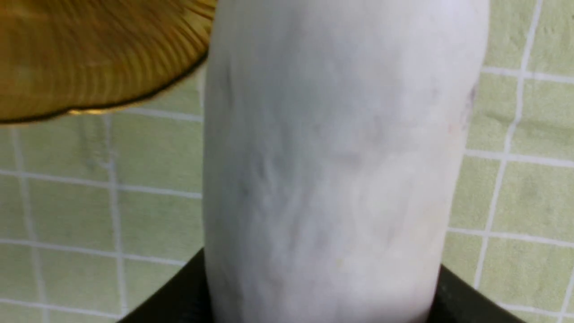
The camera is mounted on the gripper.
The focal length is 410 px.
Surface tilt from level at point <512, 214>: 0 degrees
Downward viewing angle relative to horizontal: 72 degrees
